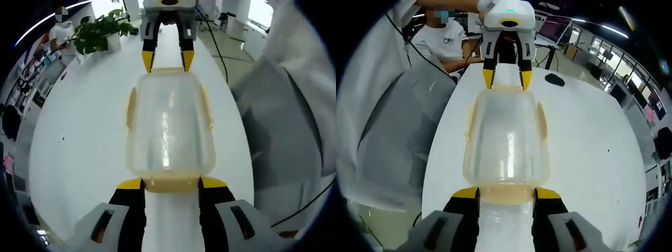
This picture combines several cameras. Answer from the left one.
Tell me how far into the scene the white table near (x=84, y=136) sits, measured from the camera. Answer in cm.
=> About 26.7 cm.
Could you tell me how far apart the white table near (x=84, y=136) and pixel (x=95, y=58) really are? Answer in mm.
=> Approximately 578 mm.
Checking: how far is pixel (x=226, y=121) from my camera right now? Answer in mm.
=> Somewhere near 262 mm.
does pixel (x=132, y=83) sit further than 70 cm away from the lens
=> no
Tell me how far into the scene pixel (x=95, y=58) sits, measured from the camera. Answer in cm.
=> 50.1 cm, roughly.
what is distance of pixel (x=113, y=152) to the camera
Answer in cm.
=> Pixel (x=113, y=152) sits about 24.3 cm away.
